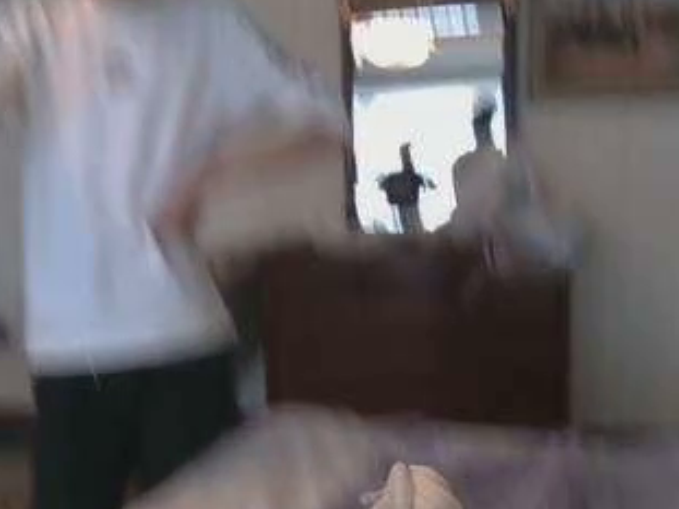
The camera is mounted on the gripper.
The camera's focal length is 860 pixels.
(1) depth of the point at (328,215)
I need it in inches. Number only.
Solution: 144.0
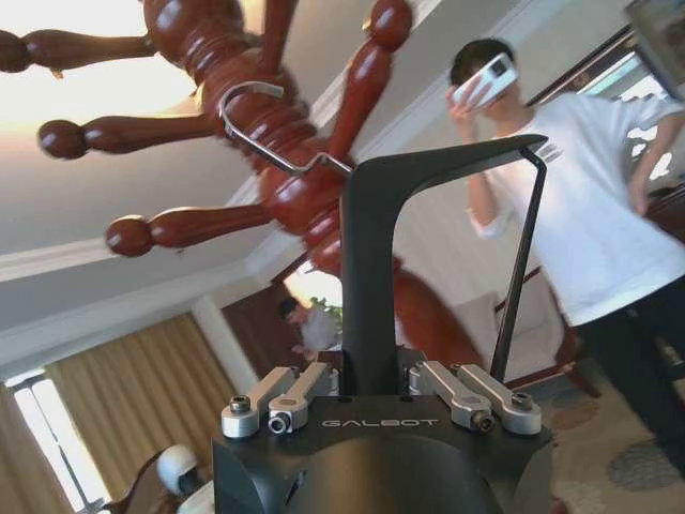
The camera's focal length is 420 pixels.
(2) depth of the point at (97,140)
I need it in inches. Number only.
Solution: 12.2
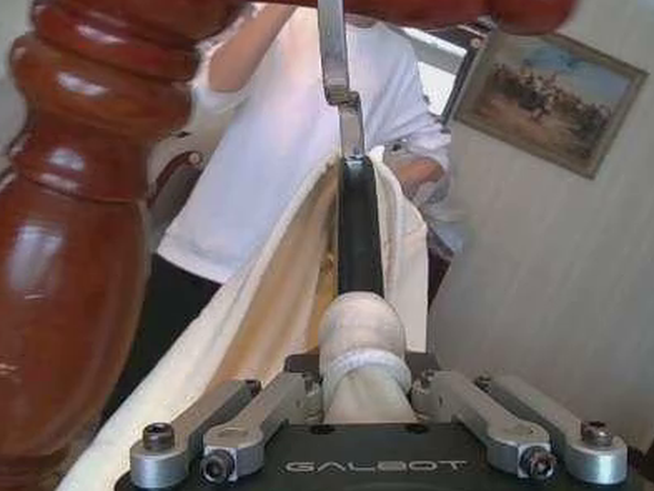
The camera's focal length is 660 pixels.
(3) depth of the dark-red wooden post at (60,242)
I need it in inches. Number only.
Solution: 10.0
